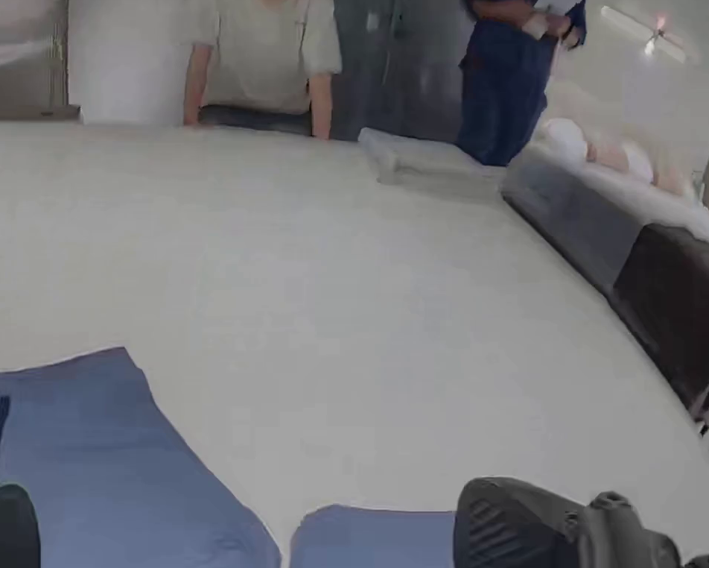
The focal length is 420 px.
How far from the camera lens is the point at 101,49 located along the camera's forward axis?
1995 millimetres

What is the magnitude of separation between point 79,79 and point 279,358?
2.691m

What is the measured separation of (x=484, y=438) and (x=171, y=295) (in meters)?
0.320

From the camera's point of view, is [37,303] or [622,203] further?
[622,203]

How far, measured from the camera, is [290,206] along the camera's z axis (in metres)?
0.664

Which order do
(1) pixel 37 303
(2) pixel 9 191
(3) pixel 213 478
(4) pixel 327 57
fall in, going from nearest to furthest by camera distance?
(3) pixel 213 478
(1) pixel 37 303
(2) pixel 9 191
(4) pixel 327 57

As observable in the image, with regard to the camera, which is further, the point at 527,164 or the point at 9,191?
the point at 527,164

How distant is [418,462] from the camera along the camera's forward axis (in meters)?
0.295

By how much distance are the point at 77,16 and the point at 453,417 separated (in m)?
2.876

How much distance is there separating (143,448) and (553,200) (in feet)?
7.446

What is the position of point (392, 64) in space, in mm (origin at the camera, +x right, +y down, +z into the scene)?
(288, -1355, 2440)

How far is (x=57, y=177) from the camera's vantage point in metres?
0.610

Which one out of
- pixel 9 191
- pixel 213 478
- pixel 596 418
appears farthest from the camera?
pixel 9 191

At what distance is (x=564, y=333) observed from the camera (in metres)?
0.507

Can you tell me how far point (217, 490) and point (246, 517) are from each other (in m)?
0.026

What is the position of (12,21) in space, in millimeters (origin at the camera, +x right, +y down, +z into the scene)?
(-1672, -1412, 1397)

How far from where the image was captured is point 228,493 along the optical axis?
233mm

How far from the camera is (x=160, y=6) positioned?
1.969 m

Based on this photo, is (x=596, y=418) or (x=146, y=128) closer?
(x=596, y=418)

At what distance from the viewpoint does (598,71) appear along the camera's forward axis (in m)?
2.545

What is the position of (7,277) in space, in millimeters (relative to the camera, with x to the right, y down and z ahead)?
(-370, -8, 349)

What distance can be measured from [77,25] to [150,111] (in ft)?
2.490

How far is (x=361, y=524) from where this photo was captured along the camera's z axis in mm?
240
